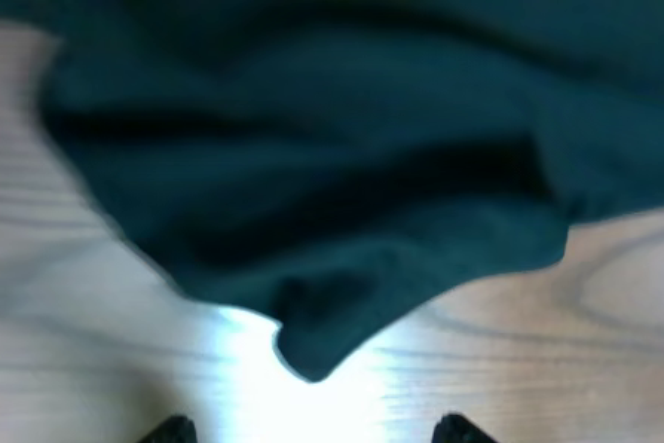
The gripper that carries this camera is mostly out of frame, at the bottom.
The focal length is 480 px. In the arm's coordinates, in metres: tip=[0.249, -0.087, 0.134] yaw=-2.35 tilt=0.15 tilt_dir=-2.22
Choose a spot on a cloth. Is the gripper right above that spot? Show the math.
Cloth: pixel (348, 155)
Going straight down, the gripper lands at: (269, 208)
Offset right in the image ≈ 0.036 m
Offset up in the image ≈ 0.025 m
Image right, in the arm's axes = (cos(yaw), sin(yaw)) = (cos(-2.35), sin(-2.35)) = (-0.703, -0.711)
Image up, in the arm's axes = (-sin(yaw), cos(yaw)) = (0.711, -0.703)
Move = offset right × image right + offset up × image up = 0.036 × (-0.703, -0.711) + 0.025 × (0.711, -0.703) = (-0.008, -0.043) m
Goal = tip + move = (0.249, -0.087) + (-0.008, -0.043) = (0.241, -0.130) m
Distance to move = √((-0.008)² + (-0.043)²) = 0.044 m
Lined up (within 0.02 m)? 0.044 ≥ 0.02, so no
